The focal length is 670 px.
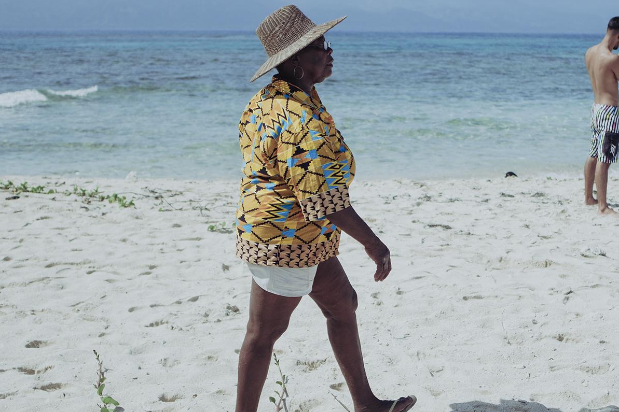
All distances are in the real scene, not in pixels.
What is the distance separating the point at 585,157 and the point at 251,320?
10890 millimetres

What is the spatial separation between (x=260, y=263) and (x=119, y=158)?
411 inches

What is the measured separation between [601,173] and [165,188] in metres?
5.35

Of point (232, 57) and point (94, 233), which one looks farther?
point (232, 57)

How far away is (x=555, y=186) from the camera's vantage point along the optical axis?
8.83 metres

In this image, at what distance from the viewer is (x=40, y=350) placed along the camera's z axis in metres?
4.07

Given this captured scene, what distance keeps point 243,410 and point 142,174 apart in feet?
28.8

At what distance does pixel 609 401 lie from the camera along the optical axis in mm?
3167

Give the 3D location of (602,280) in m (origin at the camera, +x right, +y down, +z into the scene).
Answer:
(2.15, 0.55, 4.70)

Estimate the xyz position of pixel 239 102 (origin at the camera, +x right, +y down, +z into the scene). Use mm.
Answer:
(-2025, -3044, 19894)

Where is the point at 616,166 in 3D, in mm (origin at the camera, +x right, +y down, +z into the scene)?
(5458, -706, 11410)

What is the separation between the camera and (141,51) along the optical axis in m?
47.0

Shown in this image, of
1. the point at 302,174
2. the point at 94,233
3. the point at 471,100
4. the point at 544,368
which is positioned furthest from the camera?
the point at 471,100

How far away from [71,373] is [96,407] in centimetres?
46

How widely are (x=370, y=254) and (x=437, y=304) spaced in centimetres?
200

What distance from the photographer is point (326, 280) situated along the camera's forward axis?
9.13 feet

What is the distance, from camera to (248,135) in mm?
2599

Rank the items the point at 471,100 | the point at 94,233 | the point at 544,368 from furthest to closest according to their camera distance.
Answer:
the point at 471,100
the point at 94,233
the point at 544,368

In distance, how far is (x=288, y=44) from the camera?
2.60 metres

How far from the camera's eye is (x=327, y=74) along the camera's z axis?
2679 mm

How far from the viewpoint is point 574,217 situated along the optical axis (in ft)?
22.6

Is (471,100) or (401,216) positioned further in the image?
(471,100)

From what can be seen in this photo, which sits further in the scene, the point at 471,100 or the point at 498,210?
the point at 471,100
